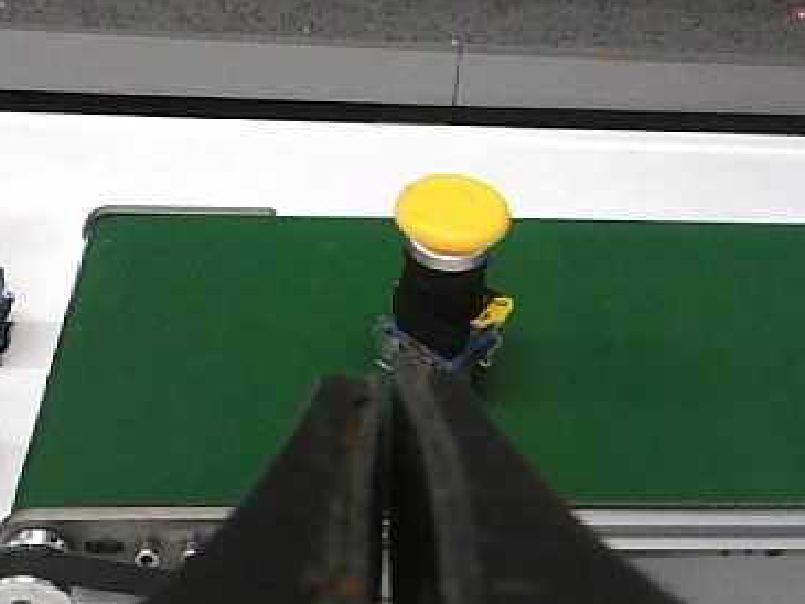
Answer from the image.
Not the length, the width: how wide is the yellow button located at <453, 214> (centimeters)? 3.7 centimeters.
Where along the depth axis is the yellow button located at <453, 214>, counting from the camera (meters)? 0.345 meters.
